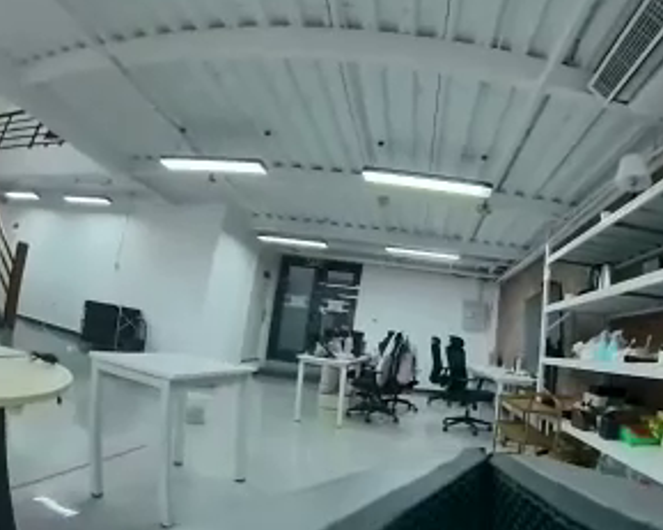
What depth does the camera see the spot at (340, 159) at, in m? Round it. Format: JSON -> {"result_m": 3.8}
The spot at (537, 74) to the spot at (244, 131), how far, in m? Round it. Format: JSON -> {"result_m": 2.9}
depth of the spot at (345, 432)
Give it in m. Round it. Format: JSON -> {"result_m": 3.6}
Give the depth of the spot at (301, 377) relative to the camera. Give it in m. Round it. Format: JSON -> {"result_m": 4.0}
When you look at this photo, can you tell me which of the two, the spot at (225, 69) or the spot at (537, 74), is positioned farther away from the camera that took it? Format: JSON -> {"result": "spot at (225, 69)"}
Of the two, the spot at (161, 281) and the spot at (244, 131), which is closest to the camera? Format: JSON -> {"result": "spot at (244, 131)"}
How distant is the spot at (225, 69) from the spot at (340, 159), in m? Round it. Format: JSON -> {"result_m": 1.5}
